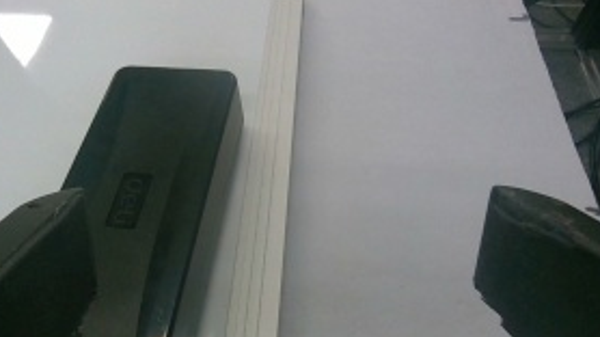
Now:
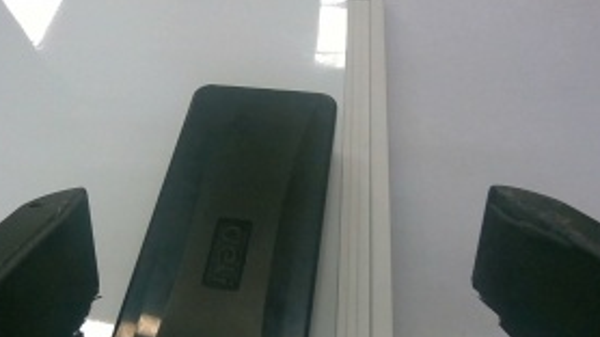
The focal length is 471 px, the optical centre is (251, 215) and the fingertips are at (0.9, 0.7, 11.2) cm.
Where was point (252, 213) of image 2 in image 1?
[152, 168]
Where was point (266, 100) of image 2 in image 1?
[174, 77]
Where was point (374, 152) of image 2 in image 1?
[280, 125]
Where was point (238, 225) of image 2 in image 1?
[140, 178]
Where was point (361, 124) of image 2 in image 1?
[272, 102]
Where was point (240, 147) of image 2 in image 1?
[148, 116]
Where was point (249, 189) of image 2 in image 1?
[152, 149]
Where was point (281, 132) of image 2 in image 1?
[184, 102]
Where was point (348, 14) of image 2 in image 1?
[270, 10]
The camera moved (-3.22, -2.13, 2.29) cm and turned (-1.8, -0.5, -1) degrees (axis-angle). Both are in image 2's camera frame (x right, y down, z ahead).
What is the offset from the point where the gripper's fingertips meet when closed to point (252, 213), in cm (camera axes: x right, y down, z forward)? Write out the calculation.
In image 1: (152, 168)
Lens distortion: small
Corrected for the turn = (152, 168) rotated by (1.8, 0.5, 1) degrees = (157, 151)
Parallax in x = 157 − 252 = -95 px
Pixels from centre = 157 − 251 = -94 px
Depth = (focal length × move right − pixels from centre × move ahead) / parallax = (471 × (-3.22) − (-94) × 2.29) / (-95) = (-1516.62 − (-215.26)) / (-95) = -1301.36 / (-95) = 13.7 cm
Right of the camera = (x − centre x) × depth / focal length = (252 − 251) × 13.7 / 471 = 0.0 cm
Down from the camera = (y − centre y) × depth / focal length = (213 − 215) × 13.7 / 471 = -0.1 cm
From the fingertips = (right, down, depth) − fingertips = (0.0, -0.1, 13.7) − (0.9, 0.7, 11.2) = (-0.9, -0.8, 2.5) cm
Would closing now pinch that exact spot? no
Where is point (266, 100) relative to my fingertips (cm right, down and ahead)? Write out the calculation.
In image 1: (174, 77)
Lens distortion: small
Corrected for the turn = (174, 77) rotated by (1.8, 0.5, 1) degrees = (180, 60)
Parallax in x = 180 − 266 = -86 px
Pixels from centre = 180 − 251 = -71 px
Depth = (focal length × move right − pixels from centre × move ahead) / parallax = (471 × (-3.22) − (-71) × 2.29) / (-86) = (-1516.62 − (-162.59)) / (-86) = -1354.03 / (-86) = 15.7 cm
Right of the camera = (x − centre x) × depth / focal length = (266 − 251) × 15.7 / 471 = 0.5 cm
Down from the camera = (y − centre y) × depth / focal length = (100 − 215) × 15.7 / 471 = -3.8 cm
From the fingertips = (right, down, depth) − fingertips = (0.5, -3.8, 15.7) − (0.9, 0.7, 11.2) = (-0.4, -4.5, 4.5) cm
Would closing now pinch that exact spot? no
